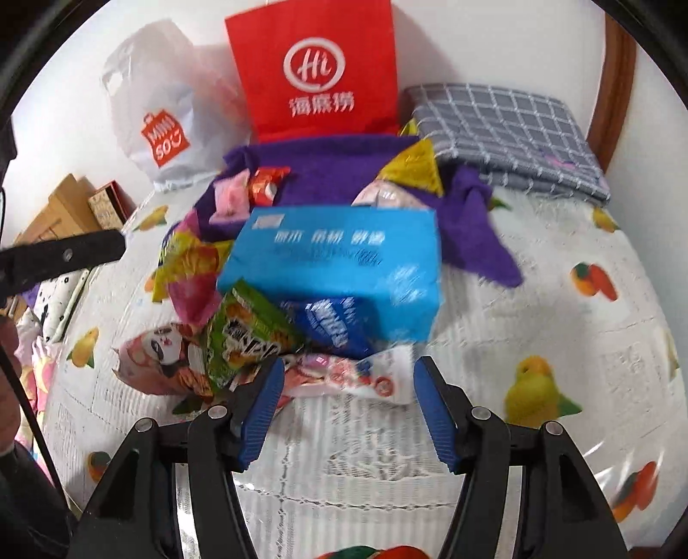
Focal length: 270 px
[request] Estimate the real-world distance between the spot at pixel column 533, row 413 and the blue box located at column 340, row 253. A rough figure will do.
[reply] 18 centimeters
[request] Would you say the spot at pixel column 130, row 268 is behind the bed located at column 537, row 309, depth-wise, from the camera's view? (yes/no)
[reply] Yes
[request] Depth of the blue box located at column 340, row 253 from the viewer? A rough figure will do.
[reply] 17 centimeters
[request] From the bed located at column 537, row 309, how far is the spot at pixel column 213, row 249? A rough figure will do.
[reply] 30 centimeters
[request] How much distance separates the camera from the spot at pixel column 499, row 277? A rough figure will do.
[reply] 21 centimeters
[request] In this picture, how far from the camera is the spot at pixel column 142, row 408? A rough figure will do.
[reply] 17 centimeters
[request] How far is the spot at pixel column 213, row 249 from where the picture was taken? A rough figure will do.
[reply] 22 centimeters
